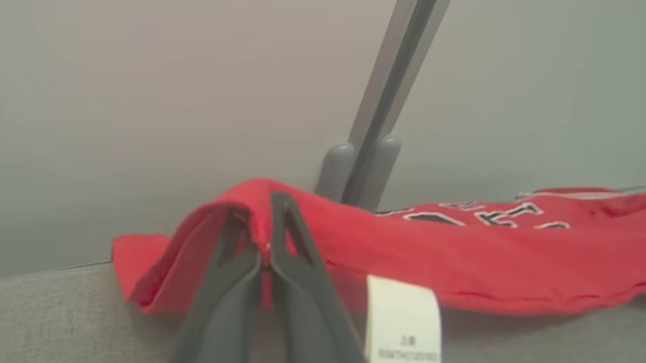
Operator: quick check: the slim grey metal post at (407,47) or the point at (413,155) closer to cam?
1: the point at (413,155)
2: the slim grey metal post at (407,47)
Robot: 2
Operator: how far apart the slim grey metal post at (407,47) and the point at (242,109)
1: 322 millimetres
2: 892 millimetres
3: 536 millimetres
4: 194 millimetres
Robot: 4
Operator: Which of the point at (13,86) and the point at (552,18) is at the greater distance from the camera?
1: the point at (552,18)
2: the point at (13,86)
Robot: 1
